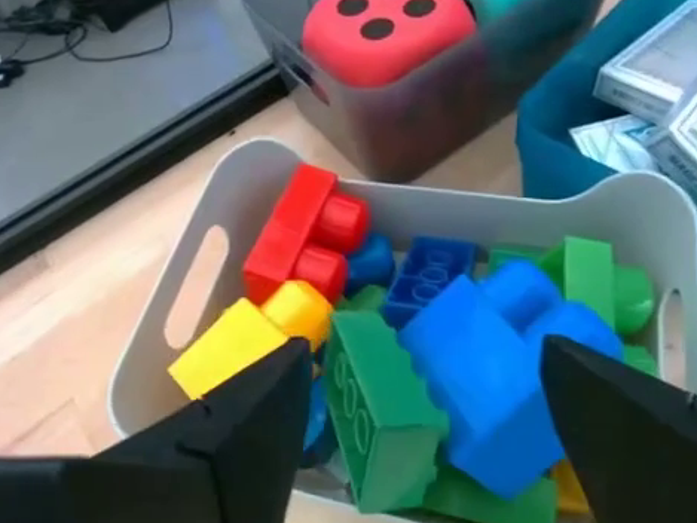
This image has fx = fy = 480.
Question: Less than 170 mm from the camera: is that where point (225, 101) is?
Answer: no

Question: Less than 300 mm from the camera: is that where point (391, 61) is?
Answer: yes

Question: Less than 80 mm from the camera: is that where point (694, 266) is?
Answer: no

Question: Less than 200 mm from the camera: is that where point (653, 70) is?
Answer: no

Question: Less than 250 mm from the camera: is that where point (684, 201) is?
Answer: yes

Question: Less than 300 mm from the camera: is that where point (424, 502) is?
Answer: yes

